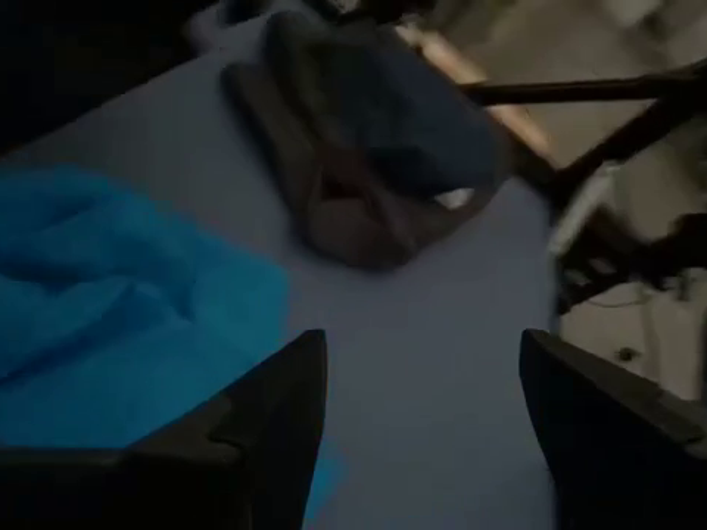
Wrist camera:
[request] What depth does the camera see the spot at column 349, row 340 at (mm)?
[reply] Maybe 386mm.
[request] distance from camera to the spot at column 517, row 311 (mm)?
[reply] It's 531mm away.
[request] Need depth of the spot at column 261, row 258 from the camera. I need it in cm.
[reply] Roughly 38cm from the viewpoint.
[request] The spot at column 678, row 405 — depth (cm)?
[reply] Around 7cm.
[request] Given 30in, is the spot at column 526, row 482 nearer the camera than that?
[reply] Yes
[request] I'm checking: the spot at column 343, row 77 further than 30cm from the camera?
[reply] Yes
